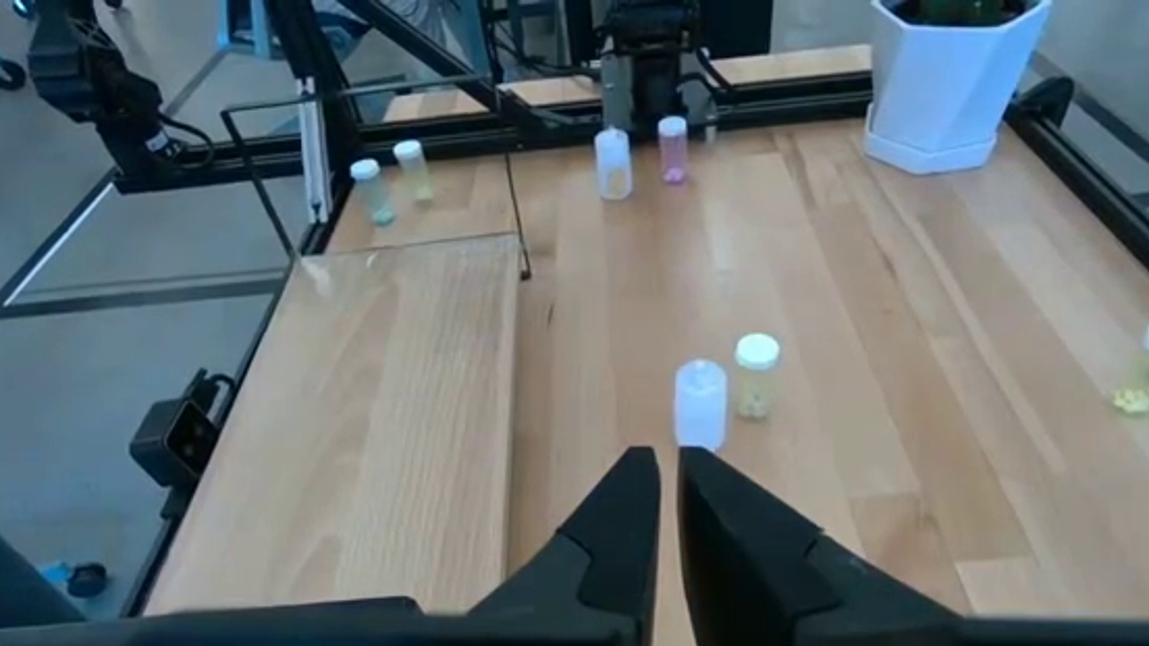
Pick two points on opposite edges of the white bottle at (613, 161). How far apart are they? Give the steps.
Physical size ~ 6.8 cm
Edges: (611, 127), (616, 197)
Size in pixels = sqrt((616 - 611)**2 + (197 - 127)**2) = 70 px
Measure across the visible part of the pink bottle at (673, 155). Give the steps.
Physical size ~ 6.7 cm
Edges: (673, 117), (673, 183)
Size in pixels = 183 - 117 = 66 px
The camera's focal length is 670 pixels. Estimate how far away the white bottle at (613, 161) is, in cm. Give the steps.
Depth = focal length * physical size / size in pixels = 670 * 6.8 / 70 = 65.1 cm
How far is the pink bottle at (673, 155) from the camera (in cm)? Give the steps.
Depth = focal length * physical size / size in pixels = 670 * 6.7 / 66 = 68.0 cm
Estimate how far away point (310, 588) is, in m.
0.362
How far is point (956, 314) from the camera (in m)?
0.522
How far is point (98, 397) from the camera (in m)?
1.847
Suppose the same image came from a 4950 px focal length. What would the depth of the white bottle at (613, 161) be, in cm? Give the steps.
Depth = focal length * physical size / size in pixels = 4950 * 6.8 / 70 = 480.9 cm
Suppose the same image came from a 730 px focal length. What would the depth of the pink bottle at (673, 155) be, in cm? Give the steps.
Depth = focal length * physical size / size in pixels = 730 * 6.7 / 66 = 74.1 cm
